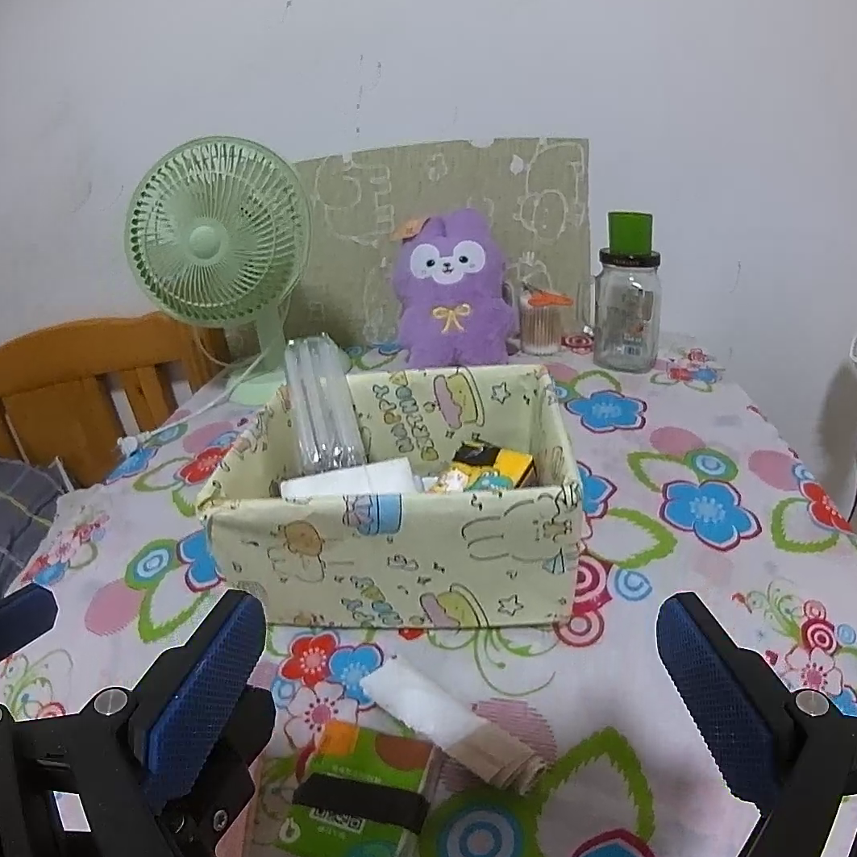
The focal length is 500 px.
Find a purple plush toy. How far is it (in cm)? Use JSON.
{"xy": [447, 277], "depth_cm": 55.2}
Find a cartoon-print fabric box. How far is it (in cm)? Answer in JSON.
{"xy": [479, 558], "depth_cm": 23.6}
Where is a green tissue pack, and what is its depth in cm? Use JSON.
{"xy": [358, 813], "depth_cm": 16.1}
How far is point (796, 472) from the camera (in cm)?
36.7
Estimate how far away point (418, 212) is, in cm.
60.8
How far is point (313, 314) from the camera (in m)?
0.693
